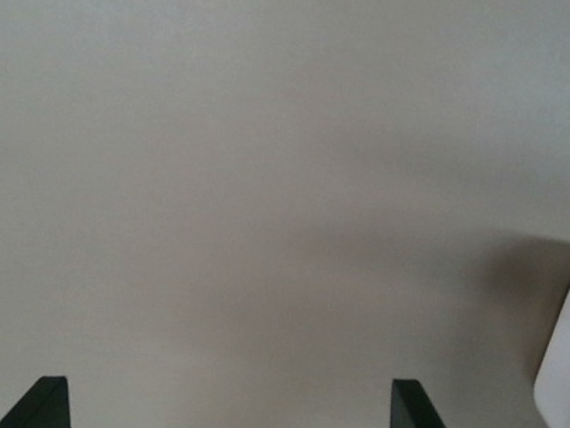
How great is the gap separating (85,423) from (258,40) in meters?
0.485

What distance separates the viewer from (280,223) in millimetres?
585

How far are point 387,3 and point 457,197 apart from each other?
209 mm

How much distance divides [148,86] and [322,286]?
0.917 feet

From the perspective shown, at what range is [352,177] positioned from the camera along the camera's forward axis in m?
0.573

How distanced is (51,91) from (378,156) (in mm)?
342

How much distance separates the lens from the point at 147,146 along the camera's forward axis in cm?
56.2

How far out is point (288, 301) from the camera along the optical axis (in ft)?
1.996

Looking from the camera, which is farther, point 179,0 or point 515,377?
point 515,377

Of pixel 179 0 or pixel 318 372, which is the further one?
pixel 318 372

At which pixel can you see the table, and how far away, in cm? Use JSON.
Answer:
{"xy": [229, 421], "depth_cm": 64.7}

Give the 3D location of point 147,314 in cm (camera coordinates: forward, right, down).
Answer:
(61.2, -15.5, 11.2)

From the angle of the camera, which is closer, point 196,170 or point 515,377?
point 196,170

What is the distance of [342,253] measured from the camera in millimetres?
594

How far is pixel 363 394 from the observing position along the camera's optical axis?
639 mm

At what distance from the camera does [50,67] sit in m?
0.540

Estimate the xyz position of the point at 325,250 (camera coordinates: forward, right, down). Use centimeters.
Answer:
(59.3, 4.3, 3.9)

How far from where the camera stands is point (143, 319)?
2.012 feet
